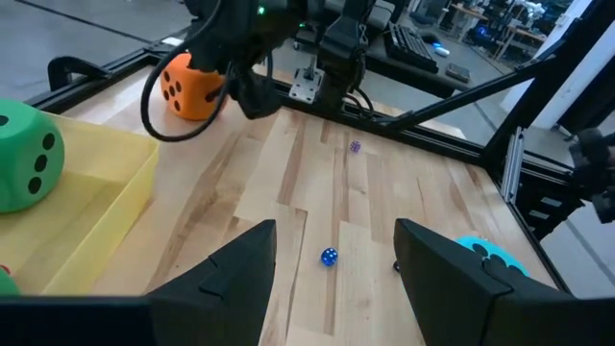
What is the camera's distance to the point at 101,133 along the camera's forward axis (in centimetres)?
32.4

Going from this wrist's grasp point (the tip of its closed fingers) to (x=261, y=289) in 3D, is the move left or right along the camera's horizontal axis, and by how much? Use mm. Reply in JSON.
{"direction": "left", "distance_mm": 23}

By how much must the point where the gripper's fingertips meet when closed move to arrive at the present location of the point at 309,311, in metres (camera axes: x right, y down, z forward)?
(-0.011, 0.112, 0.189)

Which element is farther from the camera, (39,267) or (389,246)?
(389,246)

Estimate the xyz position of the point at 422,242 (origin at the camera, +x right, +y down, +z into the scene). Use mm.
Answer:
(31, 18, 85)

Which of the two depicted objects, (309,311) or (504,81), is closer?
(309,311)

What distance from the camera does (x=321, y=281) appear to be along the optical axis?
1.081 ft

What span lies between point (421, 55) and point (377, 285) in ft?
2.634

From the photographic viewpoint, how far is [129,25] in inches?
119.16

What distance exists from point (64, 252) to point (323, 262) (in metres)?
0.248

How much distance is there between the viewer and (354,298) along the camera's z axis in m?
0.325

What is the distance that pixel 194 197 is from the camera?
37.2 cm

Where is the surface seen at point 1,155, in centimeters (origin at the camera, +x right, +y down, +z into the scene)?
(-25.4, -1.7, 25.3)

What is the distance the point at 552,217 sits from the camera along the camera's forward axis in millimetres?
701

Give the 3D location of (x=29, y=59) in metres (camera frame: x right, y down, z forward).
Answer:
(-1.895, -0.787, 2.077)

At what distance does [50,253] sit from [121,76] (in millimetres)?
363

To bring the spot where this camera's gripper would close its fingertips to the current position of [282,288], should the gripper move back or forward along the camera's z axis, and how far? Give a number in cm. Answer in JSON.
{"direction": "forward", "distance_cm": 20.0}

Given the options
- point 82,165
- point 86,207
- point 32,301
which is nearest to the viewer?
point 32,301

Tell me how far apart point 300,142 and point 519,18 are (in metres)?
5.241

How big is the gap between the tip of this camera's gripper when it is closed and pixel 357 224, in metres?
0.313

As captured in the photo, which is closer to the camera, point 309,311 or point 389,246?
point 309,311

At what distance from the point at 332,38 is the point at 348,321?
1.453 ft

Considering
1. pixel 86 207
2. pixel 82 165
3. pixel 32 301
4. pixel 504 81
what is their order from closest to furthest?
pixel 32 301, pixel 86 207, pixel 82 165, pixel 504 81

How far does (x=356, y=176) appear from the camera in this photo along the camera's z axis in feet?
1.652

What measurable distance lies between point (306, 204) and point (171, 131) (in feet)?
0.756

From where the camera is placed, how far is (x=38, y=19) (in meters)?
2.566

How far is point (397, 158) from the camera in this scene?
0.588 meters
